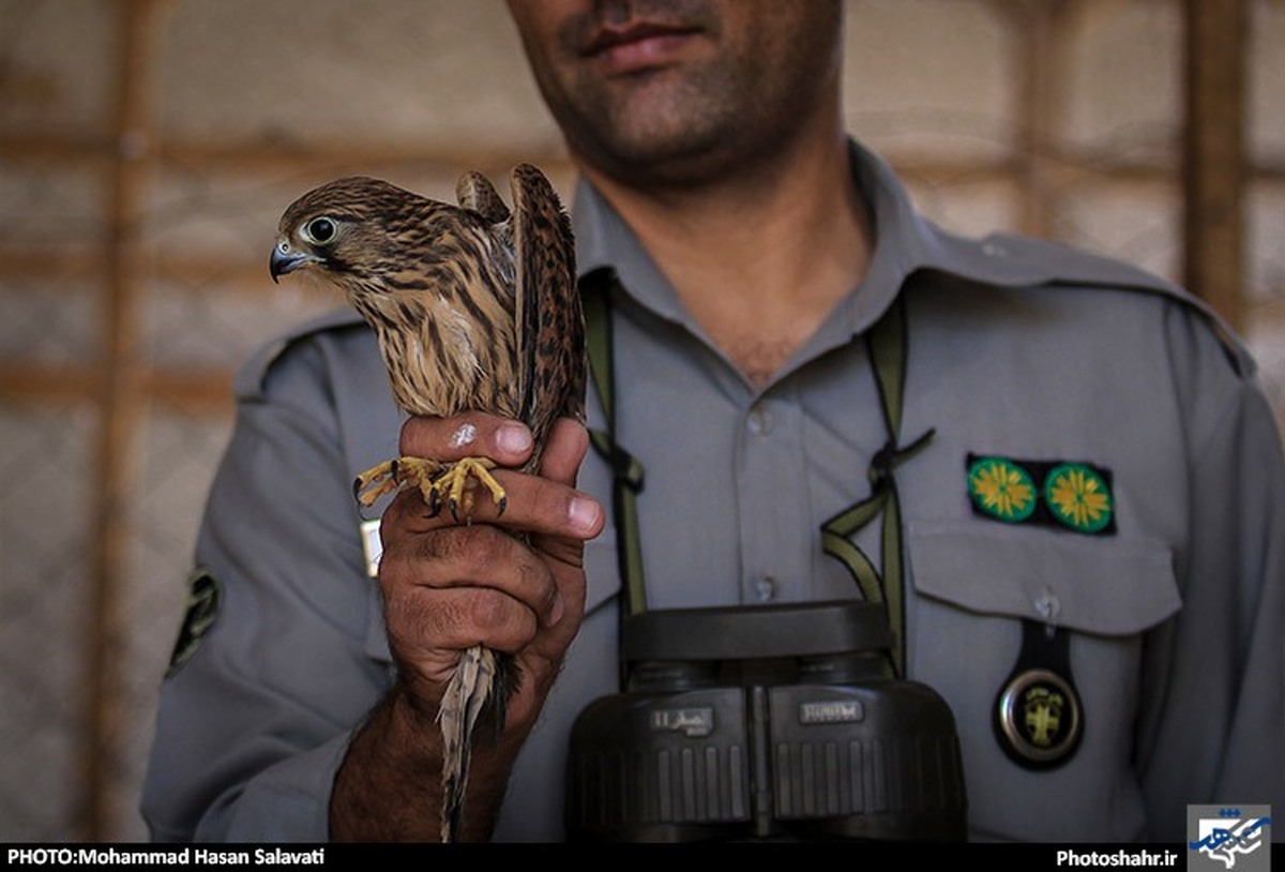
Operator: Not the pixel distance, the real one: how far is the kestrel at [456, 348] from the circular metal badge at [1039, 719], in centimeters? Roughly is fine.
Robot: 52 cm.
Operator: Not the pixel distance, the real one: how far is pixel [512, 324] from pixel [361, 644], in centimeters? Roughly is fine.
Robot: 45 cm.
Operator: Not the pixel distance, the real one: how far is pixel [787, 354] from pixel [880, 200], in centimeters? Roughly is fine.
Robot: 14 cm.
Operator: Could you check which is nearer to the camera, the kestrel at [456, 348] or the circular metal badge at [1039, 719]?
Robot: The kestrel.
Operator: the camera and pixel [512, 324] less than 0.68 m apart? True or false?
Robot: False.
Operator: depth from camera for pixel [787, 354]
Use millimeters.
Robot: 1505 mm.
